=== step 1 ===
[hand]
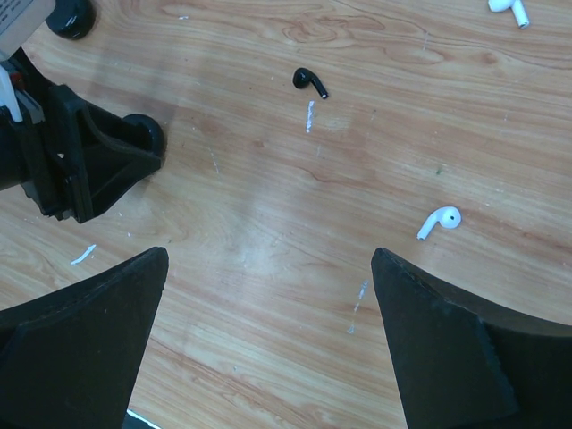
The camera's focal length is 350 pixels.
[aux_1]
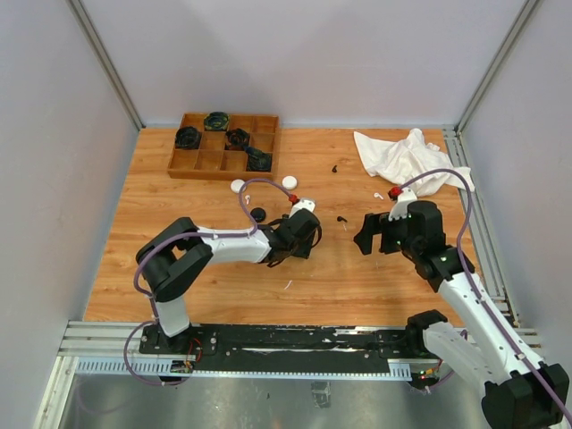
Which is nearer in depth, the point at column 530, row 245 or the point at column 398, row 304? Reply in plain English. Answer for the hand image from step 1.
Measured from the camera, the closer of the point at column 530, row 245 and the point at column 398, row 304 is the point at column 398, row 304.

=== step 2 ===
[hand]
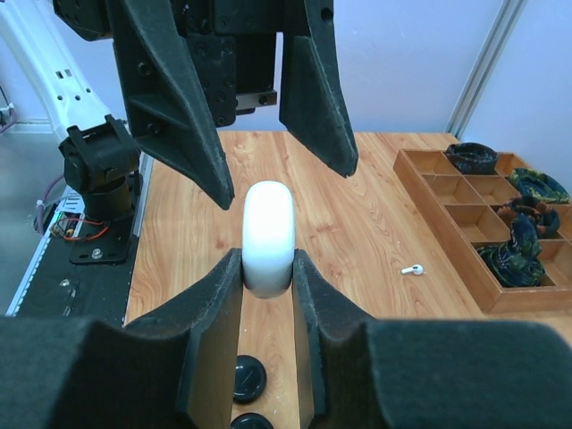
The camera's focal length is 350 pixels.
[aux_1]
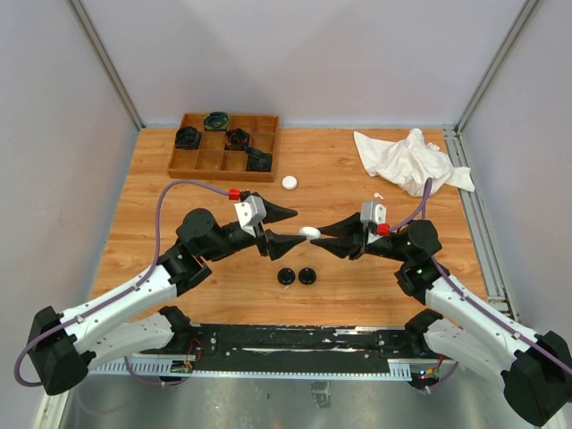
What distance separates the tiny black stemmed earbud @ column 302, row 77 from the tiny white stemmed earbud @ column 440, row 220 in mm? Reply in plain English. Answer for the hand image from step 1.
The 3D distance between the tiny black stemmed earbud @ column 302, row 77 and the tiny white stemmed earbud @ column 440, row 220 comes to 151 millimetres.

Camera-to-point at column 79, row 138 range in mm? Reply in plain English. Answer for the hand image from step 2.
From the lens, the point at column 79, row 138 is about 406 millimetres away.

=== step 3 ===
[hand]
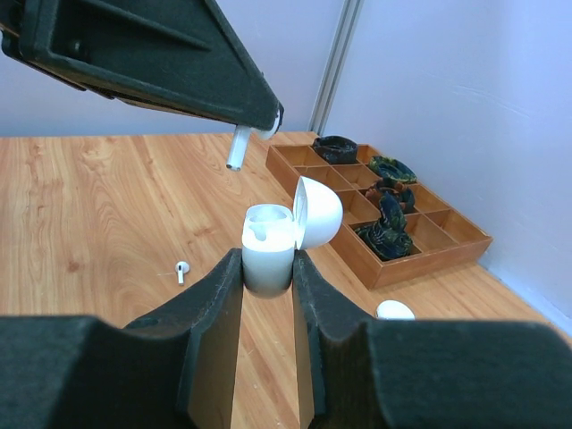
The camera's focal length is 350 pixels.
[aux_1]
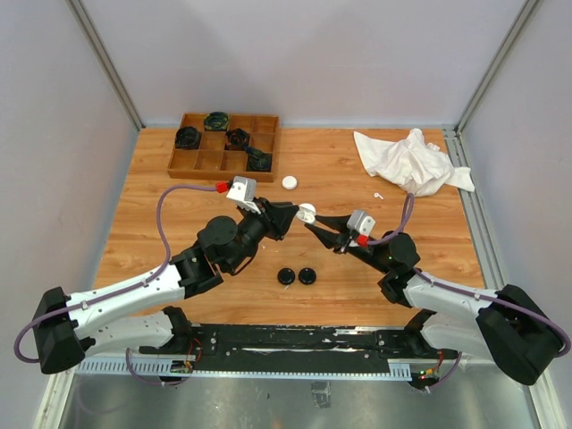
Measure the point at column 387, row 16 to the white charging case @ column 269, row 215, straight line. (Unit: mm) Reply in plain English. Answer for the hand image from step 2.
Measured point to point, the point at column 387, row 16 and the white charging case @ column 269, row 215 are 726 millimetres apart.

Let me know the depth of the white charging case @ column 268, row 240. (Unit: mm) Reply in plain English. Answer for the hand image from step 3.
The distance from the camera to the white charging case @ column 268, row 240 comes out to 128 millimetres.

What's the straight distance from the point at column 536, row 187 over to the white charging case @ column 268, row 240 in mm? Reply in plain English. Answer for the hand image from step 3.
The white charging case @ column 268, row 240 lies at a distance from the point at column 536, row 187 of about 573 millimetres.

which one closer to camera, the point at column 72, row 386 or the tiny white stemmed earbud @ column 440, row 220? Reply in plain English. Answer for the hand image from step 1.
Of the point at column 72, row 386 and the tiny white stemmed earbud @ column 440, row 220, the lower depth value goes to the point at column 72, row 386.

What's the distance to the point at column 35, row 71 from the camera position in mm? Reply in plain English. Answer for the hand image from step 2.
The depth at the point at column 35, row 71 is 392 millimetres.

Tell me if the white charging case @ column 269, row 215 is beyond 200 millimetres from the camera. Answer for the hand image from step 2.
no

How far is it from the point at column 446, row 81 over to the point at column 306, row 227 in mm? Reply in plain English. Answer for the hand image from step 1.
The direct distance between the point at column 446, row 81 and the point at column 306, row 227 works out to 152 millimetres.

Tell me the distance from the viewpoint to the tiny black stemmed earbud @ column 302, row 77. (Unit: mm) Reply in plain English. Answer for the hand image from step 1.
Relative to the camera, the tiny black stemmed earbud @ column 302, row 77 sits at a depth of 276 millimetres.

